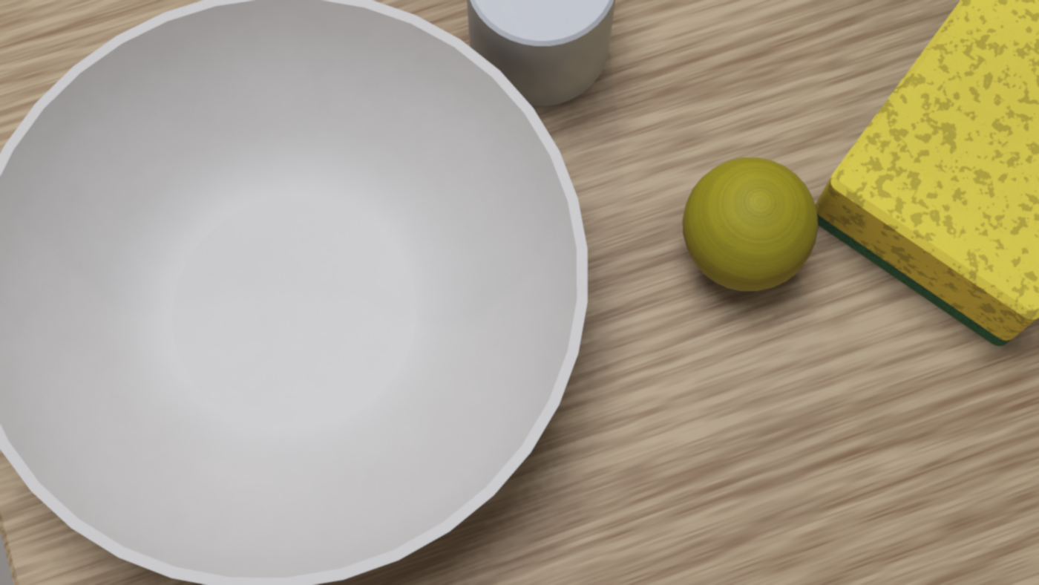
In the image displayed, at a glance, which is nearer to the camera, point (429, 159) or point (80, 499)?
point (80, 499)

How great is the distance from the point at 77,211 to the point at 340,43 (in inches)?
3.69

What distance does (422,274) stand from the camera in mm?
467

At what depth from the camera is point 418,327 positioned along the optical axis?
462 mm

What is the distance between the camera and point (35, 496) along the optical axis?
0.451 m

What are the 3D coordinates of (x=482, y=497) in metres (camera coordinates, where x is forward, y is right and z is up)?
(0.407, -0.010, -0.055)

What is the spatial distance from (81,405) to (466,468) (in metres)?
0.114

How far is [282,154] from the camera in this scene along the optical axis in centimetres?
47.5

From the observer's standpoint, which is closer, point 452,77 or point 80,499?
point 80,499

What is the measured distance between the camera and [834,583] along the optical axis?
0.445m

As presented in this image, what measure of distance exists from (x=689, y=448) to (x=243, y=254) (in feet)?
0.489

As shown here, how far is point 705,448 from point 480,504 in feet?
0.274

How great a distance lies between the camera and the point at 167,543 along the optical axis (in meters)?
0.414

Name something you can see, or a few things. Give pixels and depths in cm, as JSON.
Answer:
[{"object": "ball", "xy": [750, 224], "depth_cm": 43.5}]

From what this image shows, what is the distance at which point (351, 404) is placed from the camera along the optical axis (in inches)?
17.93

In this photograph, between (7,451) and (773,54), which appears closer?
(7,451)

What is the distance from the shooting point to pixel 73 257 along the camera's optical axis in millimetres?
454

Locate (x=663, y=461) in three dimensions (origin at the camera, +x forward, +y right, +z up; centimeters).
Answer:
(45.5, 4.3, -5.1)
